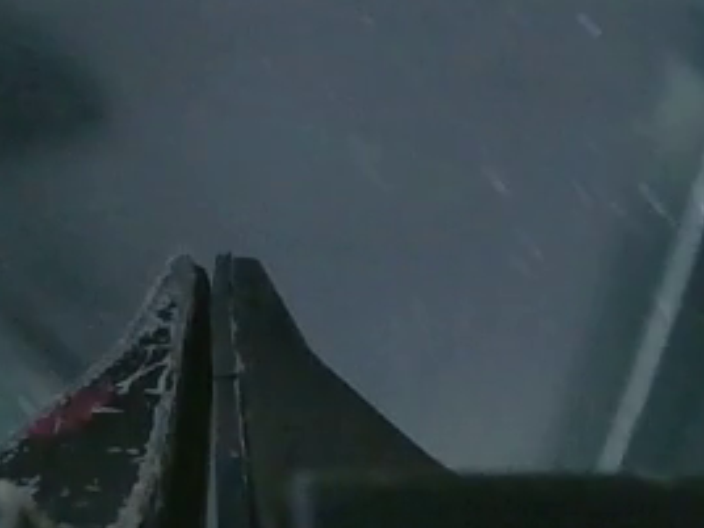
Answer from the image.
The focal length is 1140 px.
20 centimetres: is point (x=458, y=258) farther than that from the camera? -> Yes
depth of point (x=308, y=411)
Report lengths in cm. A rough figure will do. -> 10
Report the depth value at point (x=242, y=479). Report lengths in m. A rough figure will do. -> 0.08
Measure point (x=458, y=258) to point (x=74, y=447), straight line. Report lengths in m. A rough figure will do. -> 0.18
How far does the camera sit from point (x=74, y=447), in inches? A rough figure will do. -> 3
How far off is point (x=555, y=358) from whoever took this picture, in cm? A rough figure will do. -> 27
